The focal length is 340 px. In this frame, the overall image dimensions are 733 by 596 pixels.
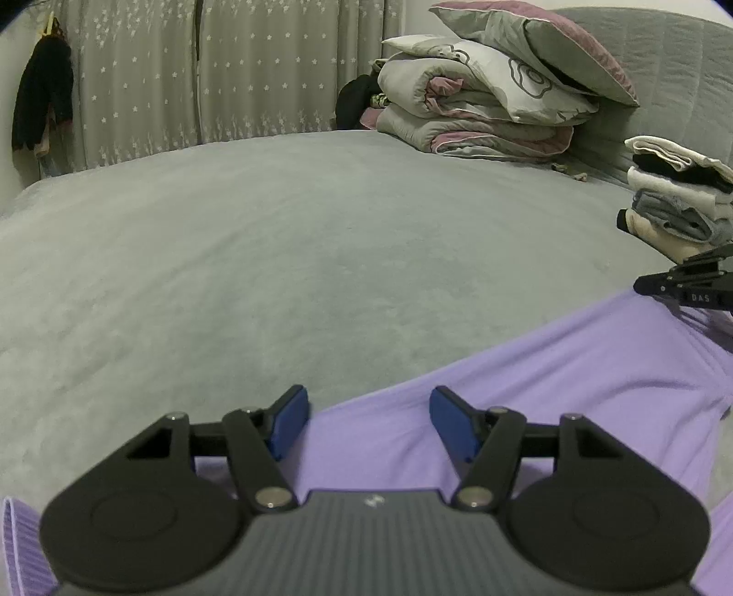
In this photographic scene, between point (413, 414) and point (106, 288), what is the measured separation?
0.275m

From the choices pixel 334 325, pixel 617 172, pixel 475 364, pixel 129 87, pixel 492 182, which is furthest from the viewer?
pixel 129 87

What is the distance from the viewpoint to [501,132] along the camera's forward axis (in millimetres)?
800

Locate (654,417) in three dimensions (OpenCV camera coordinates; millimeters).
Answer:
(162, 61, 140)

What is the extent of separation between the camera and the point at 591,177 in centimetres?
77.0

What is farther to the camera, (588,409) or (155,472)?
(588,409)

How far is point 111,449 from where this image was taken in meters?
0.115

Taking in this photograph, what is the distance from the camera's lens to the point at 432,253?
0.294 m

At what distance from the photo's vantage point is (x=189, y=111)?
5.495ft

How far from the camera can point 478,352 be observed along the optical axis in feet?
0.621

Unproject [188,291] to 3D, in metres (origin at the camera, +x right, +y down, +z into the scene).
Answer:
(-0.141, -0.016, 0.228)

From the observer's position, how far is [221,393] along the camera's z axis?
154mm

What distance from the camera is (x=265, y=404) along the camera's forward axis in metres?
0.152

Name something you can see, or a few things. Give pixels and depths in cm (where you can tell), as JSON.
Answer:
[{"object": "headboard", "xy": [664, 69]}, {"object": "grey bed", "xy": [284, 257], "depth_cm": 27.6}, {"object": "lilac garment", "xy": [527, 390], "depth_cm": 16.3}]

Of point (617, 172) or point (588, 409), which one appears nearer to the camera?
point (588, 409)

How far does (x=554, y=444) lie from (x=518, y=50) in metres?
0.972

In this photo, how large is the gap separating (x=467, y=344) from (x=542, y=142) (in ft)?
3.009

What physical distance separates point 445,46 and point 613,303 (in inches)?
37.90
